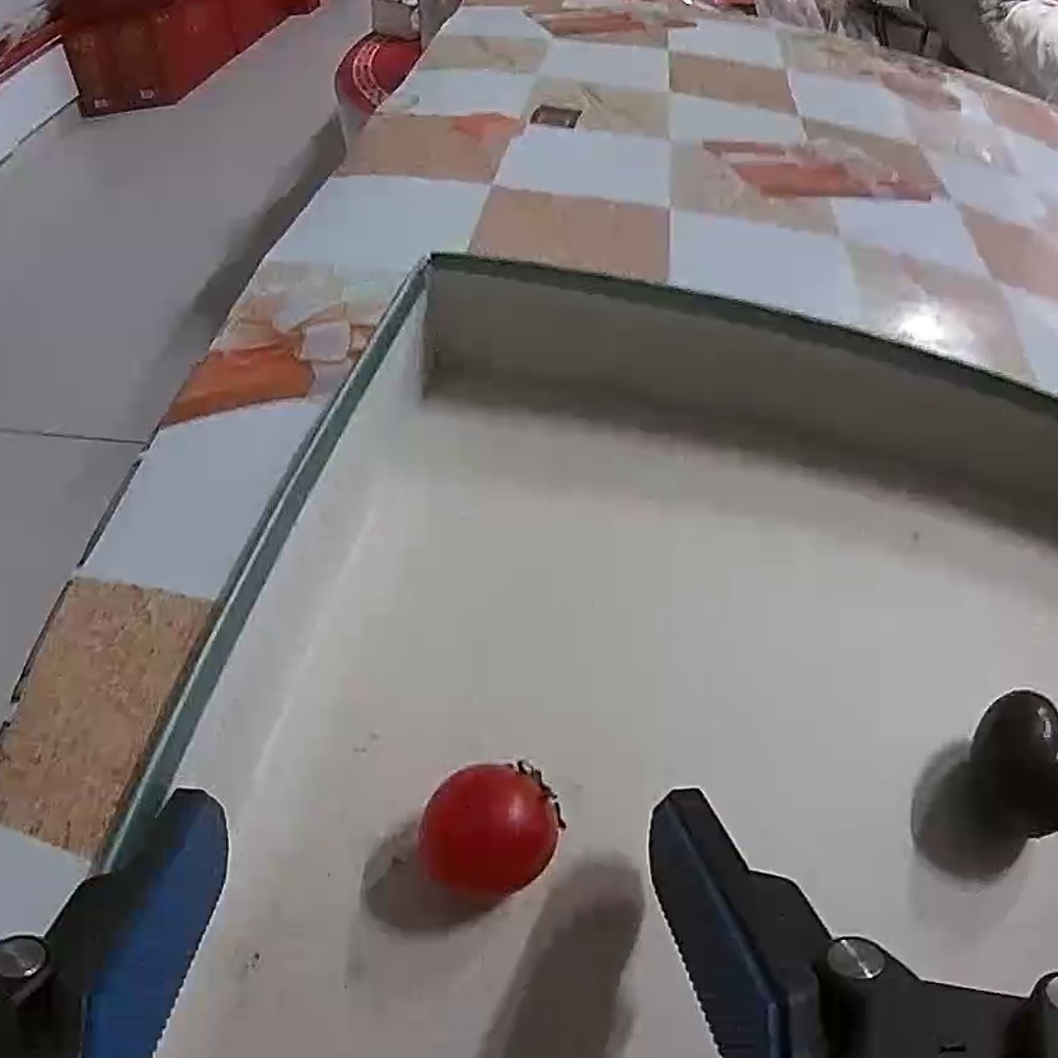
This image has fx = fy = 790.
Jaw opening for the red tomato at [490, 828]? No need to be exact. about 22 millimetres
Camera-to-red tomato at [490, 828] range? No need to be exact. about 115 millimetres
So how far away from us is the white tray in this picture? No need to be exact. about 168 millimetres
